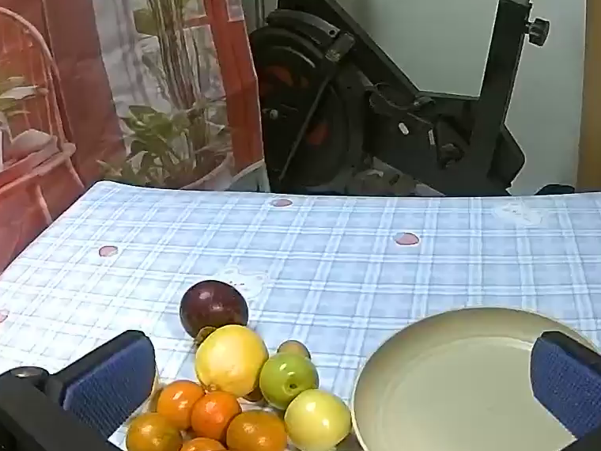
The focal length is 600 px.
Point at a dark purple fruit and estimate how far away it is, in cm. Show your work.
Pixel: (212, 308)
Endpoints: (180, 320), (243, 296)
Span in pixels = sqrt((243 - 180)**2 + (320 - 296)**2) = 67 px
Physical span ~ 5.9 cm
Depth = focal length * physical span / span in pixels = 600 * 5.9 / 67 = 52.8 cm
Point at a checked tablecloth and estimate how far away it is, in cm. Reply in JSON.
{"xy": [503, 255], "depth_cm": 59.3}
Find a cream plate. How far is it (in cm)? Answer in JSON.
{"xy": [455, 401], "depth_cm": 42.8}
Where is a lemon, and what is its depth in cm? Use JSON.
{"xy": [232, 359], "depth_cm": 43.6}
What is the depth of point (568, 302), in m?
0.515
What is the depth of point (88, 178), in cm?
116.1
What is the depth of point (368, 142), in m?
1.477
